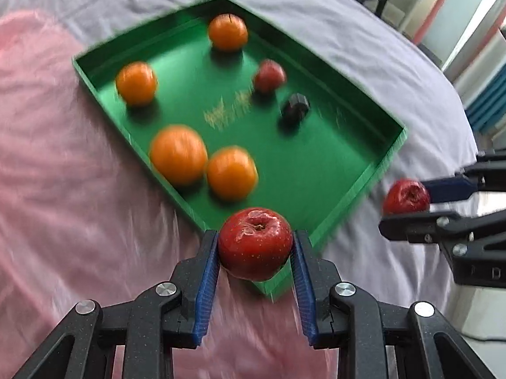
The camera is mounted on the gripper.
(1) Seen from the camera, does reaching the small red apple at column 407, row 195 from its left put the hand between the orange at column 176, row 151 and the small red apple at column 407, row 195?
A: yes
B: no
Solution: A: yes
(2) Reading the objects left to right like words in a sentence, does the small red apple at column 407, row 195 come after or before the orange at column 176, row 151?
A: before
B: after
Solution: B: after
